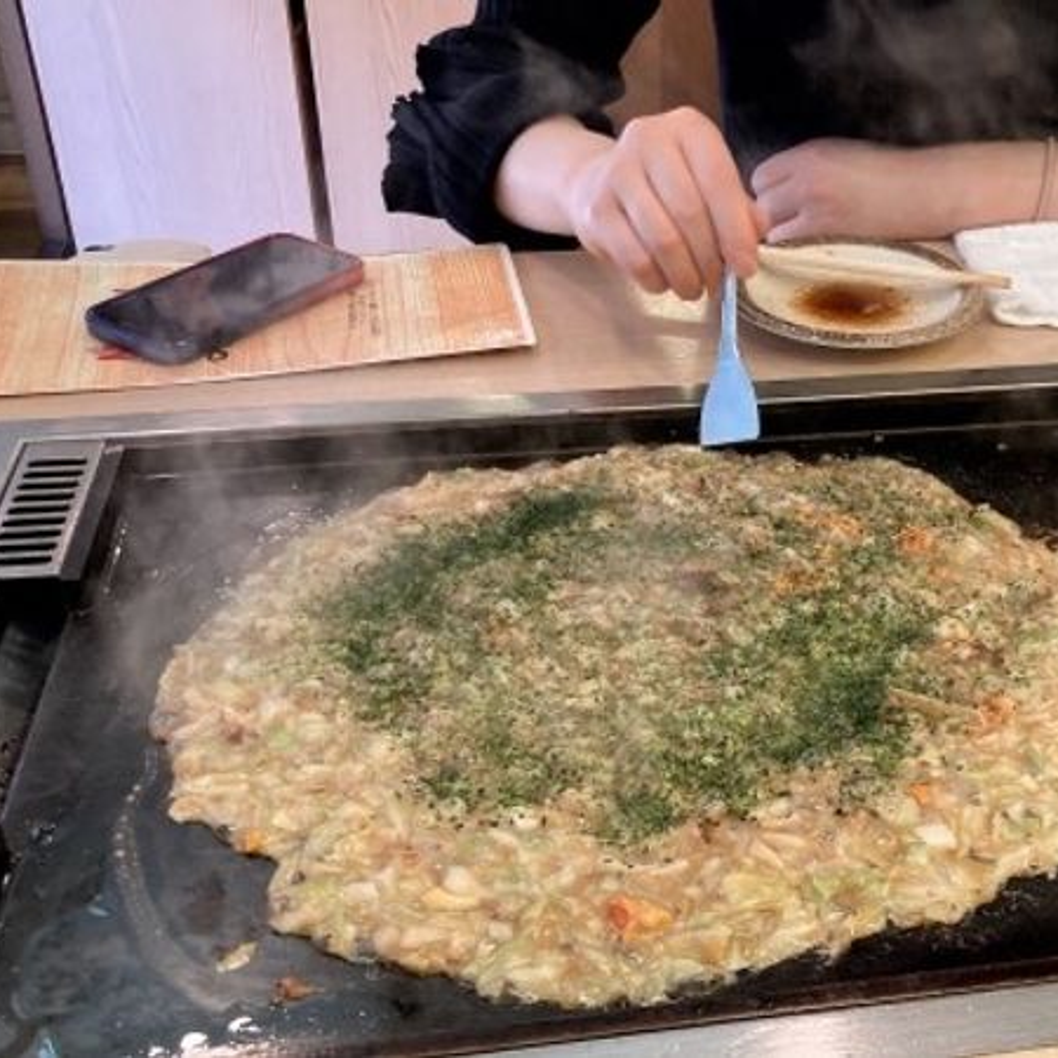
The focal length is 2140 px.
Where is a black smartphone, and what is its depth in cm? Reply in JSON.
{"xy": [222, 297], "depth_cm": 101.5}
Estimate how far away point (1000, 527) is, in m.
0.934
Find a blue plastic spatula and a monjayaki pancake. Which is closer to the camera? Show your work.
Blue plastic spatula: at (727, 382), depth ≈ 96.9 cm
Monjayaki pancake: at (654, 715), depth ≈ 82.4 cm
Comparison: 82.4 < 96.9
Closer: monjayaki pancake
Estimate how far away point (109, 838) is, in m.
0.763
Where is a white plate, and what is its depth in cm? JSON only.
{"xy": [861, 299], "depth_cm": 105.4}
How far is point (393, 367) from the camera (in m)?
0.998
